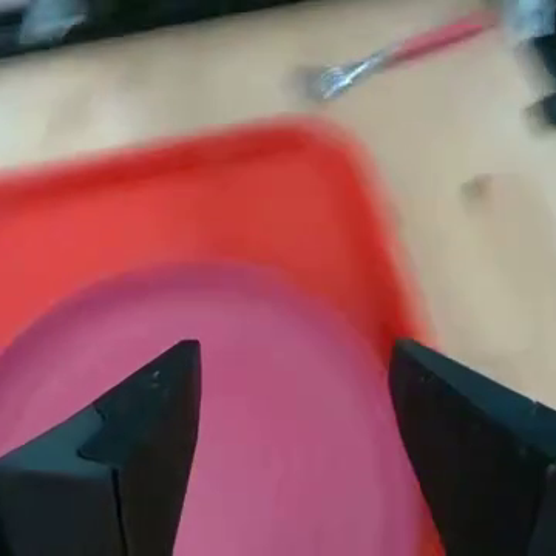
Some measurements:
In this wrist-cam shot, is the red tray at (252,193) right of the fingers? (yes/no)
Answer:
no
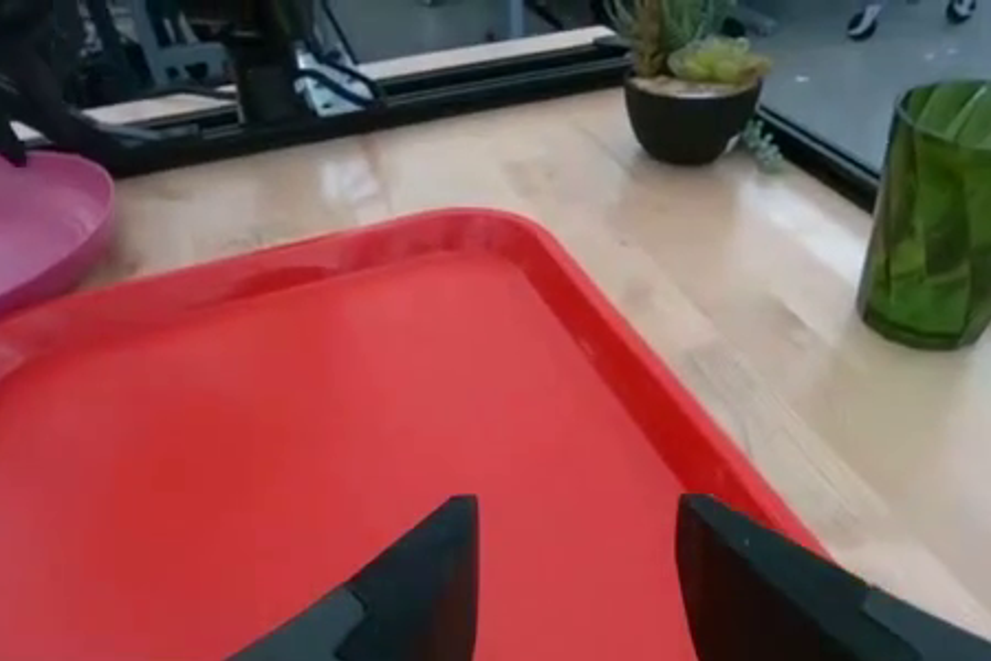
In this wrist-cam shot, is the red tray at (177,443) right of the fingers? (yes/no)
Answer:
no
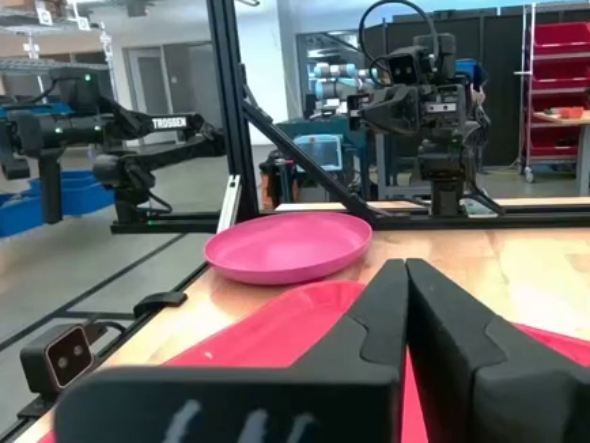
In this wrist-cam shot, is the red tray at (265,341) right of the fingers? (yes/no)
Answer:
no
